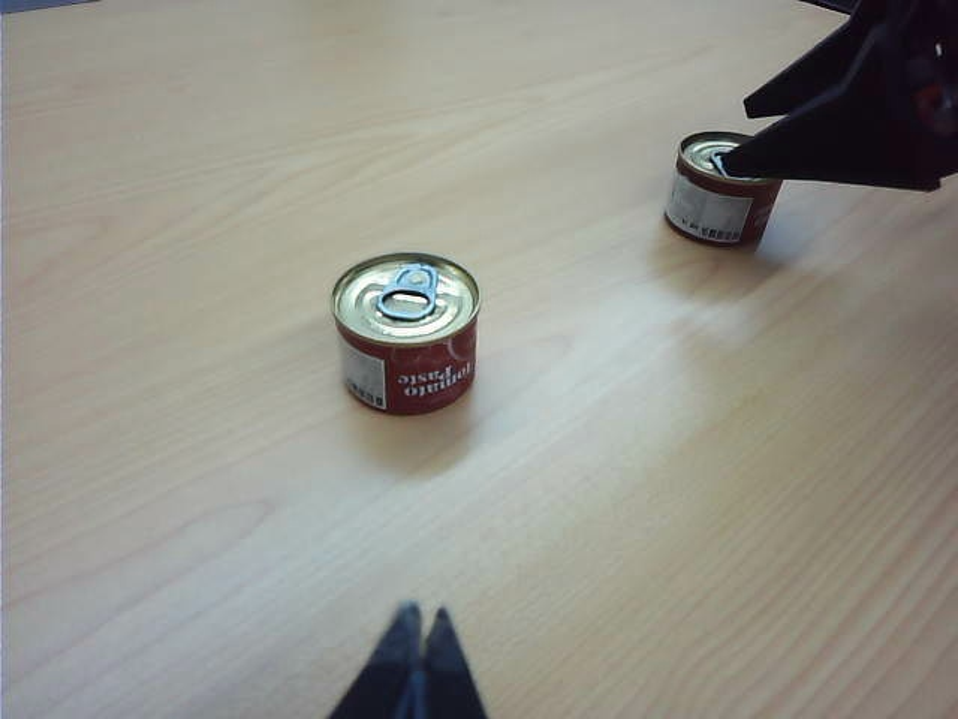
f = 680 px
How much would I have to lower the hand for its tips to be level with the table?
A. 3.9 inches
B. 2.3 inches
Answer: A
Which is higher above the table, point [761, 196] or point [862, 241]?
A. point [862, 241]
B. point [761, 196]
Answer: B
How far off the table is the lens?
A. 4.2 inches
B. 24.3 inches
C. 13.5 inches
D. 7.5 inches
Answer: D
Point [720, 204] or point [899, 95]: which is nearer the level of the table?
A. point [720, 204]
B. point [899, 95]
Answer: A
